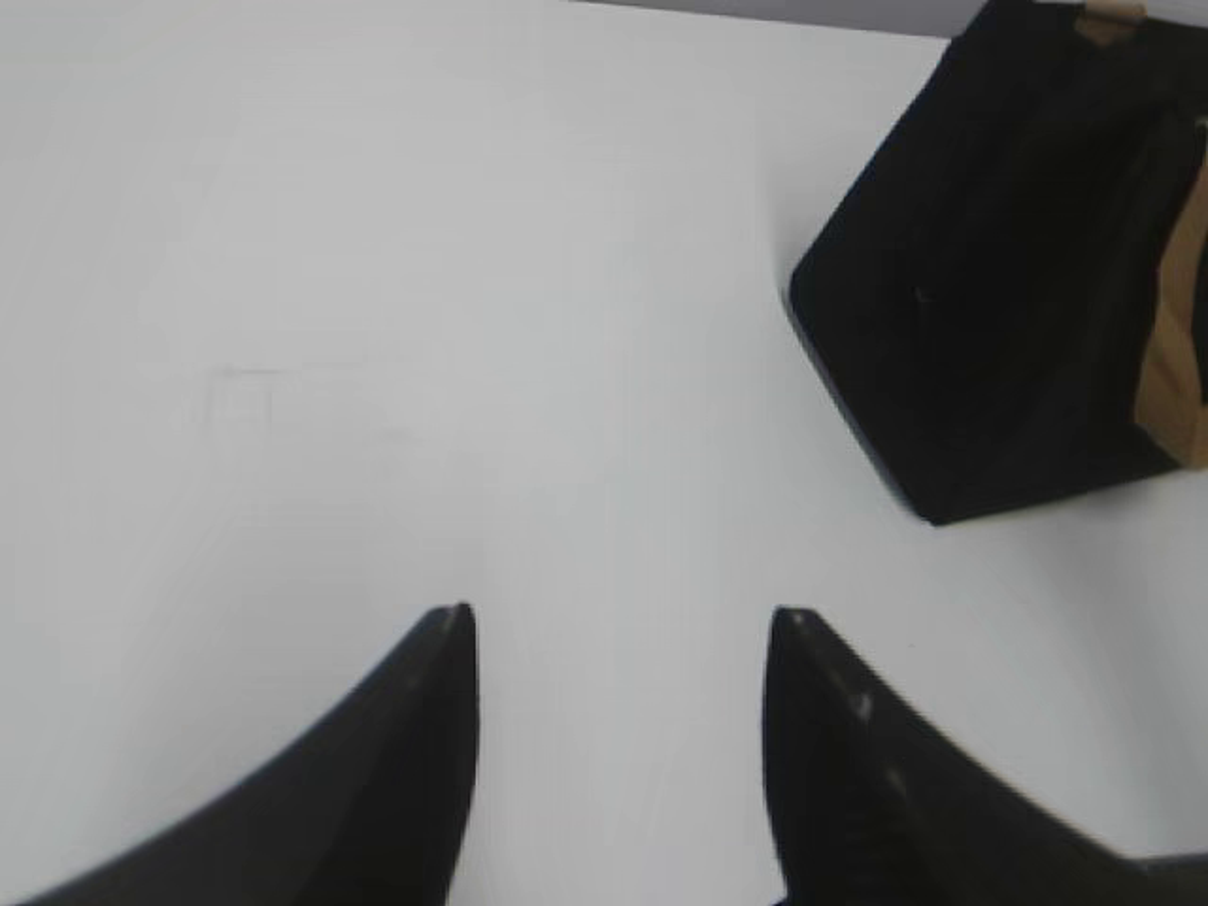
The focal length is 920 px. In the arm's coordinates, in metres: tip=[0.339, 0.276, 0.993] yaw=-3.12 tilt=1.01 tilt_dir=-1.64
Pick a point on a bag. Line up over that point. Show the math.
Bag: pixel (1001, 302)
Where the gripper would land: below the image
Gap right in the image: about 0.170 m
Gap up in the image: about 0.216 m
Image right, in the arm's axes = (cos(yaw), sin(yaw)) = (cos(-3.12), sin(-3.12)) = (-1.000, -0.022)
Image up, in the arm's axes = (-sin(yaw), cos(yaw)) = (0.022, -1.000)
Move = gap right * image right + gap up * image up = 0.170 * (-1.000, -0.022) + 0.216 * (0.022, -1.000) = (-0.165, -0.220) m
New position = tip + move = (0.339, 0.276) + (-0.165, -0.220) = (0.174, 0.056) m
Length of the move = sqrt((-0.165)^2 + (-0.220)^2) = 0.275 m
Lined up already (within 0.02 m)? 0.275 >= 0.02, so no
